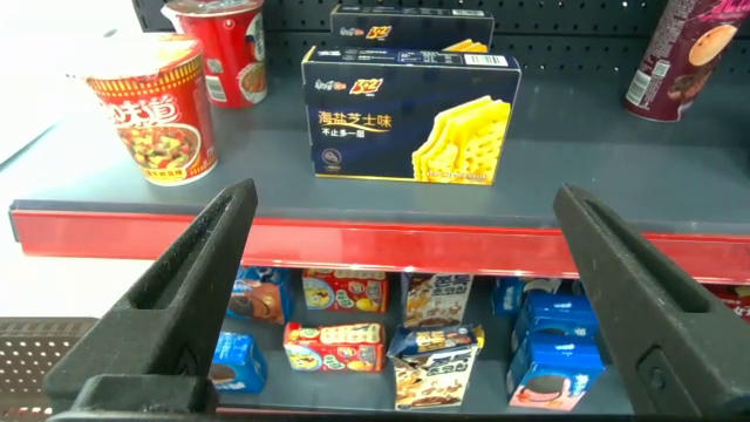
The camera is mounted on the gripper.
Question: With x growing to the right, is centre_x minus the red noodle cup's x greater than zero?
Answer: yes

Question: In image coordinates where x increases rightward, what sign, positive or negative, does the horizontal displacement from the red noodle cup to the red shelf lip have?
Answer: positive

